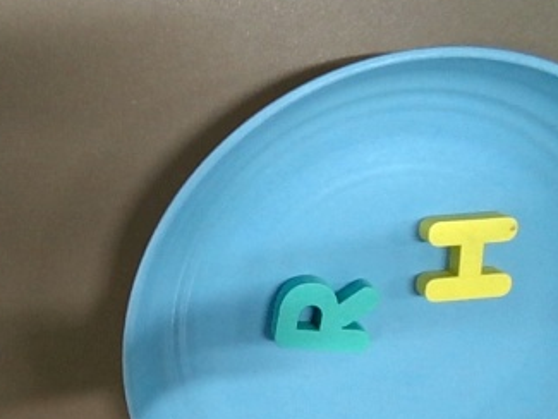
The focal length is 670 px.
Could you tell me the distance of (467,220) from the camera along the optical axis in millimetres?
231

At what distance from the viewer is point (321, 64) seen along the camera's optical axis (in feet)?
0.71

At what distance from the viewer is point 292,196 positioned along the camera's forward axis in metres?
0.22

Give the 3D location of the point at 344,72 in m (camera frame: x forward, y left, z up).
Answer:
(0.194, -0.018, 0.039)

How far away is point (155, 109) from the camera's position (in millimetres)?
211

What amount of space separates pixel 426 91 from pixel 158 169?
8.9cm

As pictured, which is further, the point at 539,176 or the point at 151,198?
the point at 539,176

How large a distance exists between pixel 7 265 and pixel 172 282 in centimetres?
5.6

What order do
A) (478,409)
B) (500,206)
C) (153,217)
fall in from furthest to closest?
1. (478,409)
2. (500,206)
3. (153,217)

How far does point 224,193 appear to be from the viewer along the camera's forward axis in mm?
212

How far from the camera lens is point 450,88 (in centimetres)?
22.0

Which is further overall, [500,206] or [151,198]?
[500,206]

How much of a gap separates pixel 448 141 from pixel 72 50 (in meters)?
0.13

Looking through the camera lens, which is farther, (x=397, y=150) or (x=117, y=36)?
(x=397, y=150)

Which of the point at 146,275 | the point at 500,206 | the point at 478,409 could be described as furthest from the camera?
the point at 478,409

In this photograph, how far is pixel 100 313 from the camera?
225mm

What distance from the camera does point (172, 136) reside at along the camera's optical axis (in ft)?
0.70

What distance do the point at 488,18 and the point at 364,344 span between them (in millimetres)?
116

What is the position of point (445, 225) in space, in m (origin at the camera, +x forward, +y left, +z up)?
(0.230, -0.055, -0.006)

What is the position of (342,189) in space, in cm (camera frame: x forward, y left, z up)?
(22.7, -2.1, 0.6)

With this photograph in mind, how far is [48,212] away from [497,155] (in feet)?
0.50

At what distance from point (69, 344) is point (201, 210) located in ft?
0.23

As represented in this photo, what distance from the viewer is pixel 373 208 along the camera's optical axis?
9.10 inches
